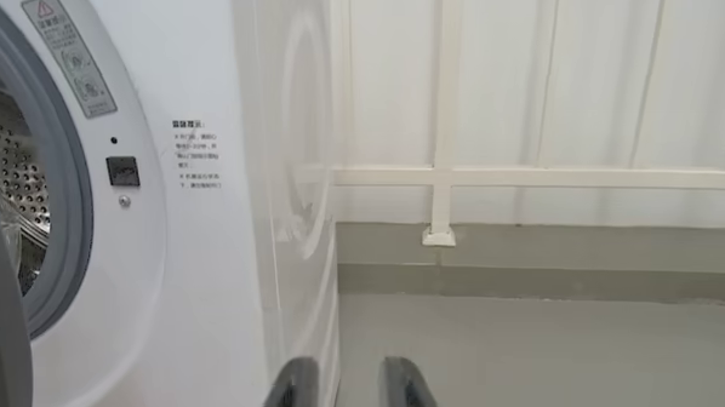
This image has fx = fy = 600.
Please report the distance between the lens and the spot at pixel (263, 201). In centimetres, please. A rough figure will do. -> 42 centimetres from the camera.
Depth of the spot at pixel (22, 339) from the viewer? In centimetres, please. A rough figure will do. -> Roughly 28 centimetres from the viewpoint.
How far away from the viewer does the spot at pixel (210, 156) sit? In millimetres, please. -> Roughly 387 millimetres from the viewpoint.
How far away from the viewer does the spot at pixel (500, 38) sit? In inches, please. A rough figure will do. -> Approximately 47 inches.
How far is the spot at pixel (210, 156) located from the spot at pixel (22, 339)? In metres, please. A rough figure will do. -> Around 0.16 metres, point to point.
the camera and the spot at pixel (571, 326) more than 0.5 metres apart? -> yes
